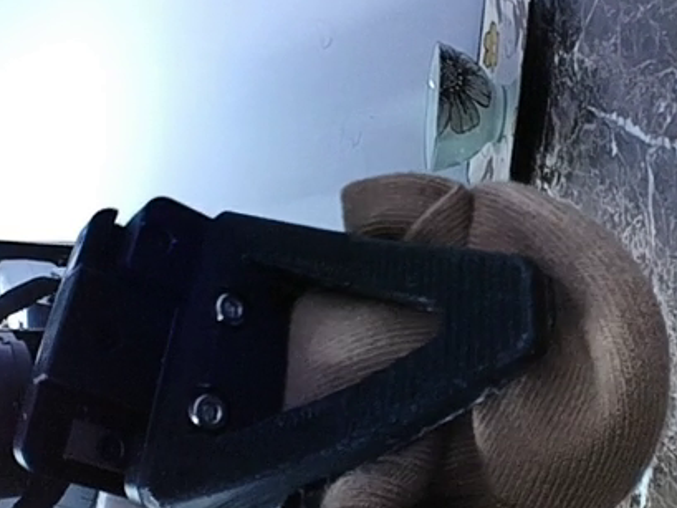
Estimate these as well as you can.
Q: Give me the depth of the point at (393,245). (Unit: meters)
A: 0.097
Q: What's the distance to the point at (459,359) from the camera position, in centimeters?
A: 7.9
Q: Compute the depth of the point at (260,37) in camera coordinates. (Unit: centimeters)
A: 58.4
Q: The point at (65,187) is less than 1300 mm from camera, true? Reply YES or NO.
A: YES
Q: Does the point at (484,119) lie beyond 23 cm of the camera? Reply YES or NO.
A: YES
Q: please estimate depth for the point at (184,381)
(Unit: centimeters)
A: 10.9
